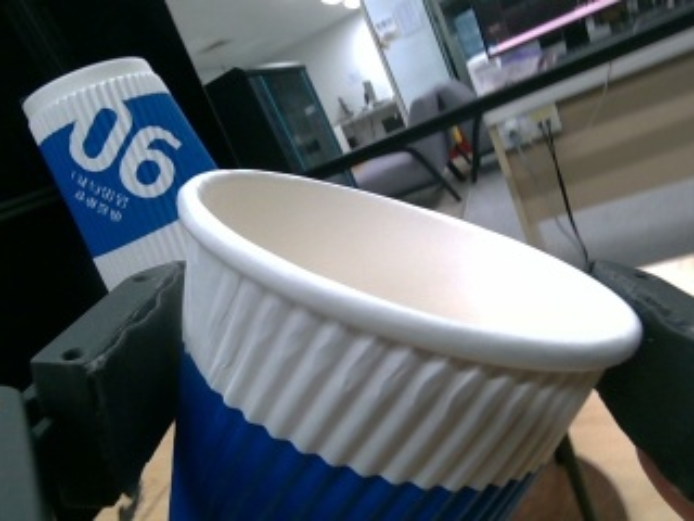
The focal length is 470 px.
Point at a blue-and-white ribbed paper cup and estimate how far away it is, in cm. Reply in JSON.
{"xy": [116, 135], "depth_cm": 19.1}
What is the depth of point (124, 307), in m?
0.08
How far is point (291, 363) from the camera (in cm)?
5.6
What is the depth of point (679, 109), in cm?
127.6
